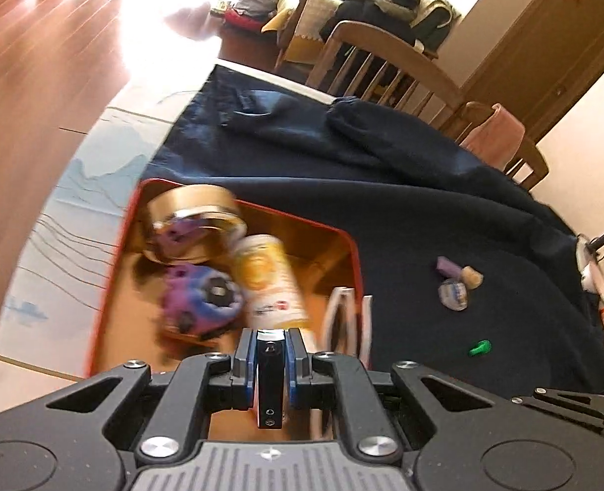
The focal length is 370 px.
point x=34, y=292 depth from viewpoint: 8.8 in
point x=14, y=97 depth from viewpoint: 45.9 in
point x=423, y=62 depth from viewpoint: 37.2 in
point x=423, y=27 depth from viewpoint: 69.1 in
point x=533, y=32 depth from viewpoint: 67.1 in
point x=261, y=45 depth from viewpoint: 82.9 in
